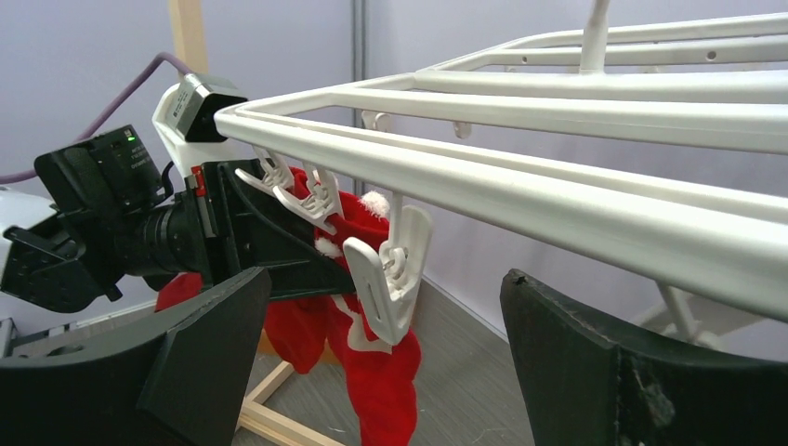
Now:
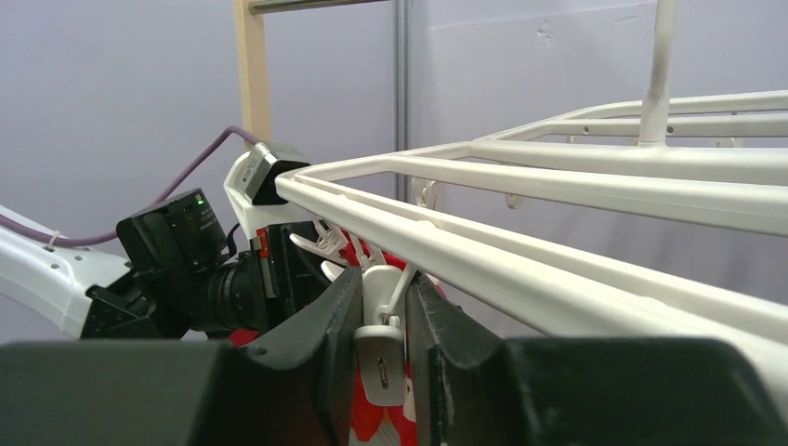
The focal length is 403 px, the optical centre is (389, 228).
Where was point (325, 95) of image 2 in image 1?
[277, 36]
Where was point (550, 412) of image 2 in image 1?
on the gripper
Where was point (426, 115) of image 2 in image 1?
[384, 62]
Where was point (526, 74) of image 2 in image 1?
[483, 19]
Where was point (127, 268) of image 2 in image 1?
[53, 211]
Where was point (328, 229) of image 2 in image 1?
[275, 167]
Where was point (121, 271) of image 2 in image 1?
[45, 213]
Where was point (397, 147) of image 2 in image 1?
hidden
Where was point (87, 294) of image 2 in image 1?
[5, 235]
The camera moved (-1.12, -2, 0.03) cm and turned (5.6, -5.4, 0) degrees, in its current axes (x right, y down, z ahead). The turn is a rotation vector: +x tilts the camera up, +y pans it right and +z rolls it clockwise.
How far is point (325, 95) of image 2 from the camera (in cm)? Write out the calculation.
In image 1: (277, 36)
Lens distortion: small
Corrected for the turn = (277, 36) rotated by (-5.6, 5.4, 0) degrees = (321, 86)
Shift in y = 86 - 95 = -9 px, too small to triangulate
Depth ≈ 82.9 cm
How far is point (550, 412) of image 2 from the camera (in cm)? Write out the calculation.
In image 1: it moves with the camera, so can't triangulate
Depth ≈ 3.1 cm
